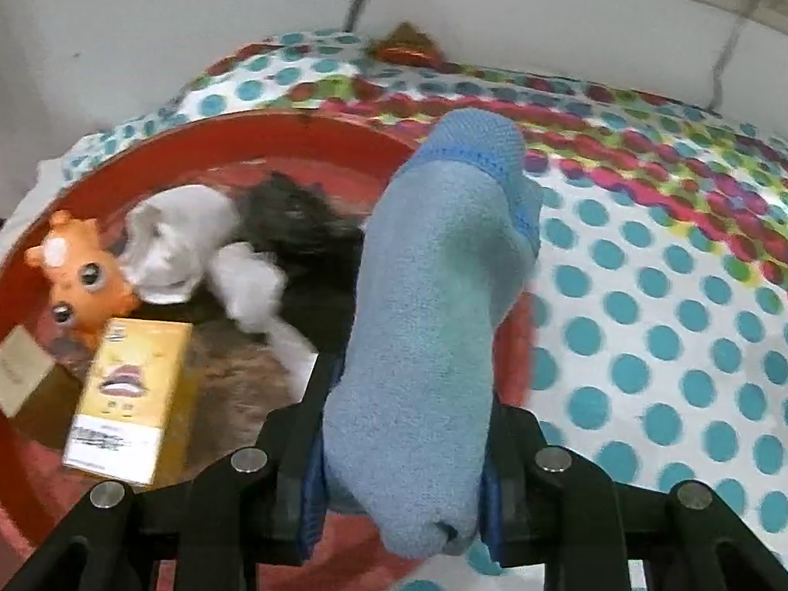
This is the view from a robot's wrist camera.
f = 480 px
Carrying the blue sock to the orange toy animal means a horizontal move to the left in the frame.
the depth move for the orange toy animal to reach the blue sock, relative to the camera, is closer
